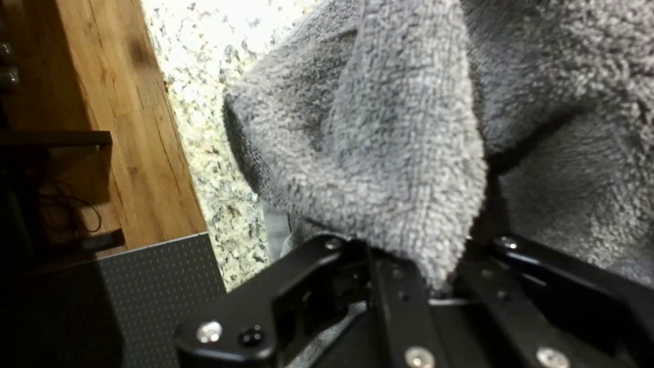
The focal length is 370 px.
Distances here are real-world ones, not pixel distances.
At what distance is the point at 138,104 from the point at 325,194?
1.25 m

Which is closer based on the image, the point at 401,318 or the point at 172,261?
the point at 401,318

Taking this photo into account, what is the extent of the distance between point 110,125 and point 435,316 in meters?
1.36

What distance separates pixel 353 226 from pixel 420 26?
0.239 ft

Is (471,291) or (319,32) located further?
(319,32)

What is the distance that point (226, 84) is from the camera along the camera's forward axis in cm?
28.3

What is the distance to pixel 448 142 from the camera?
12.2 cm

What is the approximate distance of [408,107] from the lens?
128 millimetres

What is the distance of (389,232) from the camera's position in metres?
0.12

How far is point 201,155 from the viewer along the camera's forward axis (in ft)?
0.96

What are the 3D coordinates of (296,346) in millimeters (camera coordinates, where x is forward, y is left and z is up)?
(109, 10, -47)

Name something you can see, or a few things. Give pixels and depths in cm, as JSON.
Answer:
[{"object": "gray towel", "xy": [404, 133], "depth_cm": 12.8}, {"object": "speckled granite worktop", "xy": [211, 158], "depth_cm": 29.3}, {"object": "wooden floor", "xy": [138, 117], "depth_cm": 120.0}]

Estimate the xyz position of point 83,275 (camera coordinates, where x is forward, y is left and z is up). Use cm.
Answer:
(129.7, 85.2, -31.3)

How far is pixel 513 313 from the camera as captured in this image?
0.08 m

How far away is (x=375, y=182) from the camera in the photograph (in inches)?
5.11

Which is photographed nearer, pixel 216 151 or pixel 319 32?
pixel 319 32

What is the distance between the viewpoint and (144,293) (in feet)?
4.21

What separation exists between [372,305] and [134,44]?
1.33 metres
